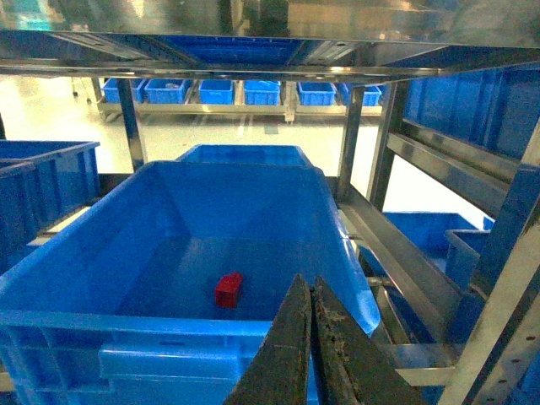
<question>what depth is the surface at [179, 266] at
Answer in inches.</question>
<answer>Close to 24.0 in.</answer>
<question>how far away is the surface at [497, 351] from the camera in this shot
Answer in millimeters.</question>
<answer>The surface at [497, 351] sits about 434 mm away.</answer>
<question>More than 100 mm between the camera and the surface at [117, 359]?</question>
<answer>yes</answer>
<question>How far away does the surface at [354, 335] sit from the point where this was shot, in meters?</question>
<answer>Looks like 0.073 m.</answer>
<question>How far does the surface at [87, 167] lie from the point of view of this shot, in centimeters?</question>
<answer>Looks like 99.7 cm.</answer>
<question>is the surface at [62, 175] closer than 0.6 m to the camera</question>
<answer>no</answer>
